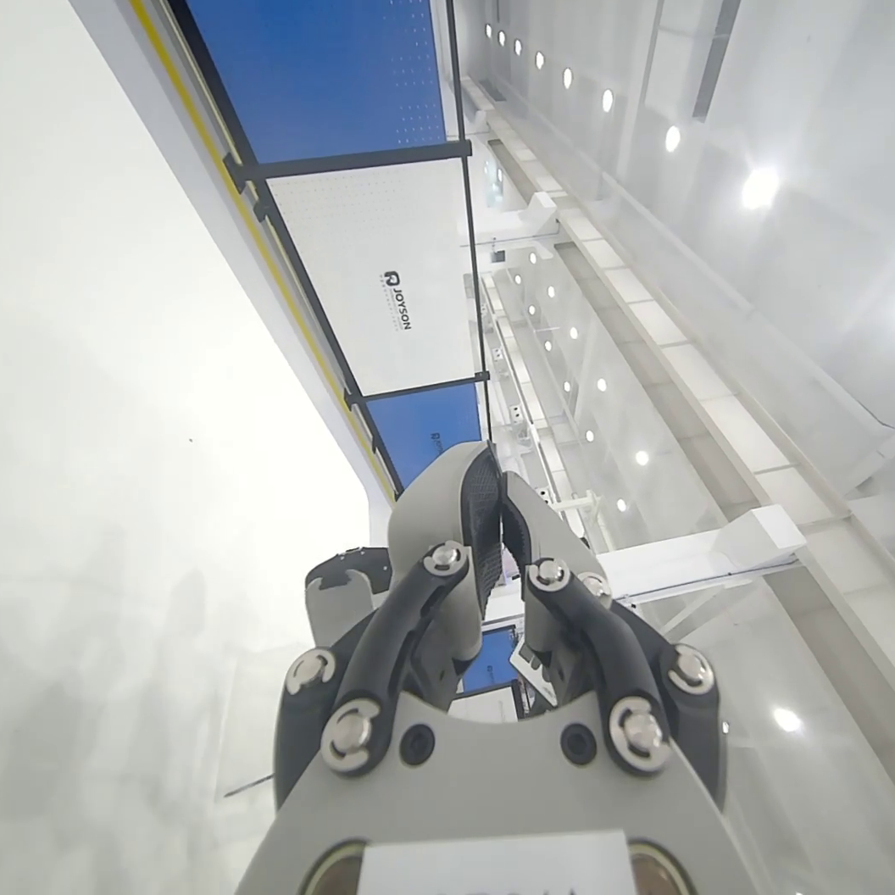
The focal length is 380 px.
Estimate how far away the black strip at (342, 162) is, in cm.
179.6
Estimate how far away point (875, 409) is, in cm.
351.4
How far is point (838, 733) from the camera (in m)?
3.420
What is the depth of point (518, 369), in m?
7.307
